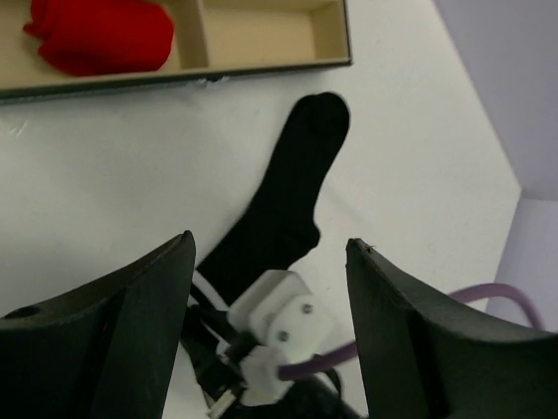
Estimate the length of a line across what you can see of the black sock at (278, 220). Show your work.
Real size ≈ 25.6 cm
Edge pixels: (229, 303), (346, 107)
Size in pixels = √((346 - 229)² + (303 - 107)²) = 228 px
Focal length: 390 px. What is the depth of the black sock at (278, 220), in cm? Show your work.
Distance = focal length · real size / size in pixels = 390 · 25.6 / 228 = 43.8 cm
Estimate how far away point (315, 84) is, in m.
0.43
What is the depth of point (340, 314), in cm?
50.1
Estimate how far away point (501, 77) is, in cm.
64.5
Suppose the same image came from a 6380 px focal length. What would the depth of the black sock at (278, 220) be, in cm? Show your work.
Distance = focal length · real size / size in pixels = 6380 · 25.6 / 228 = 716.4 cm
